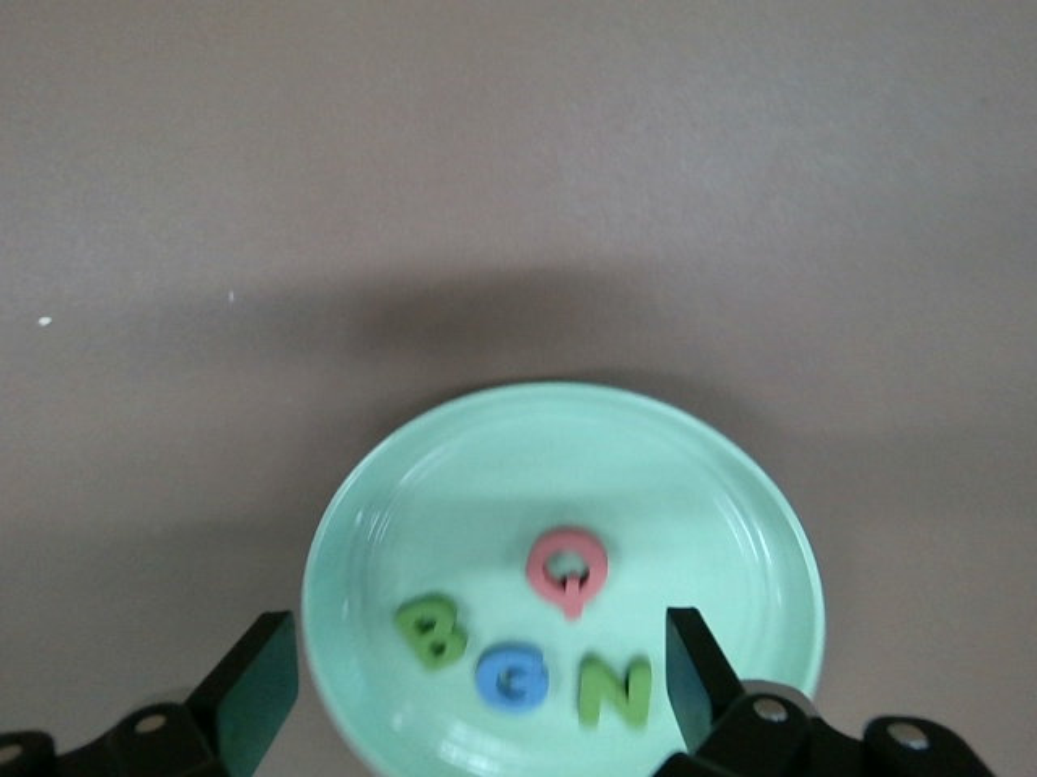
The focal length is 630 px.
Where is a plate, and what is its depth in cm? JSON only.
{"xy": [713, 488], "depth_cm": 23.4}
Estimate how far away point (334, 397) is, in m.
0.250
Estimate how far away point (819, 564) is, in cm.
24.8
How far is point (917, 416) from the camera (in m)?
0.232
